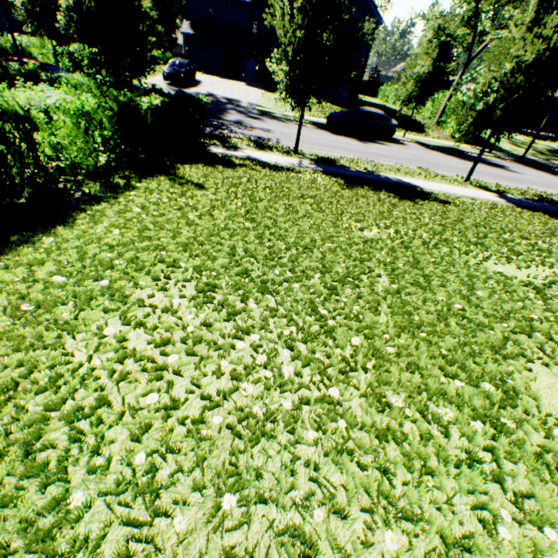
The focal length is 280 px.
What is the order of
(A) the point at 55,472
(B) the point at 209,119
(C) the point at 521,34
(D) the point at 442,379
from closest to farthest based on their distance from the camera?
(A) the point at 55,472
(D) the point at 442,379
(C) the point at 521,34
(B) the point at 209,119

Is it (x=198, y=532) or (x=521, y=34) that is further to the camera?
(x=521, y=34)

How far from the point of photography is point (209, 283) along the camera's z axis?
3113 mm

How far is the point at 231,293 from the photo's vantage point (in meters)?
3.06

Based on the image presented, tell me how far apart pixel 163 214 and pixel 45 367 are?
3143 millimetres

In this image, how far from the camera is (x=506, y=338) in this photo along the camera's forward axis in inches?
122

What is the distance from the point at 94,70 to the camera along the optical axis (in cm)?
2306

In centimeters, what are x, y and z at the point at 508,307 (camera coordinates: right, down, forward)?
(300, 37, 364)

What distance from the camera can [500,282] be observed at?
4188 millimetres

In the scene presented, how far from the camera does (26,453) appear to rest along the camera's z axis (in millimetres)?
1520

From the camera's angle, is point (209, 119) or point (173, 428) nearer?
point (173, 428)

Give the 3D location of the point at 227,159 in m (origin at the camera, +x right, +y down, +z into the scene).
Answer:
(-1.85, -4.35, 10.12)

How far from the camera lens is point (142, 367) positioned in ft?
6.83

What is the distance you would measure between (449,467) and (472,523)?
0.27 metres

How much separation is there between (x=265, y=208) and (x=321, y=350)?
3.94 m

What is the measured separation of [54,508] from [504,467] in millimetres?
2596

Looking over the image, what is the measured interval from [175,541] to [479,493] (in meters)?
1.75

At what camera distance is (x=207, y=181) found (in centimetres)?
674

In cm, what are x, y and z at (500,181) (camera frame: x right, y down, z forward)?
(1174, -516, 1482)

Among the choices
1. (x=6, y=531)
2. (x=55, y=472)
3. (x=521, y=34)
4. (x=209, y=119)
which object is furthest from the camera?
(x=209, y=119)

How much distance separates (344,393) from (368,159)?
14725mm

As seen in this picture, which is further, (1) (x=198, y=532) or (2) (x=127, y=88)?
(2) (x=127, y=88)

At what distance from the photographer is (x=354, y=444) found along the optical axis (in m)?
1.85
